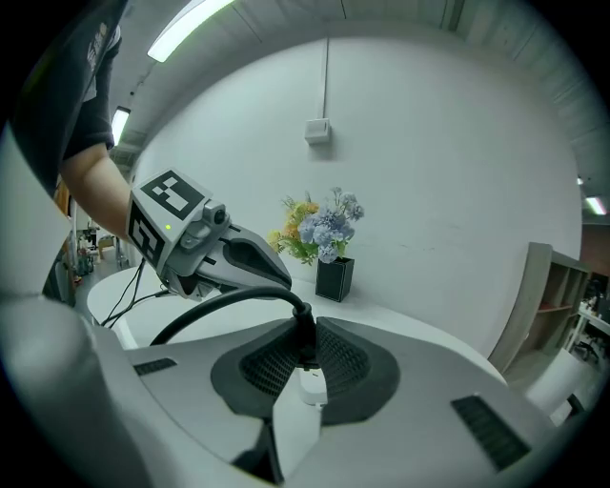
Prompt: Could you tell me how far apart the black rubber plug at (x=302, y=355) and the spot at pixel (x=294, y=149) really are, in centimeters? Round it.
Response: About 66 cm.

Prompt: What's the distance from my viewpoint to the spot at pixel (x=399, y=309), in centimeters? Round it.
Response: About 46 cm.

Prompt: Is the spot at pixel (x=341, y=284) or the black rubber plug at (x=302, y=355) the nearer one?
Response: The black rubber plug at (x=302, y=355).

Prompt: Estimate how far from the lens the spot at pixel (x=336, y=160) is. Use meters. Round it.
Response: About 0.49 m.

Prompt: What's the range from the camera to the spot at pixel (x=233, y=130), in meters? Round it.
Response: About 0.63 m.

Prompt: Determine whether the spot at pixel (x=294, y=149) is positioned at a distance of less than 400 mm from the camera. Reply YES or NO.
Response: NO.

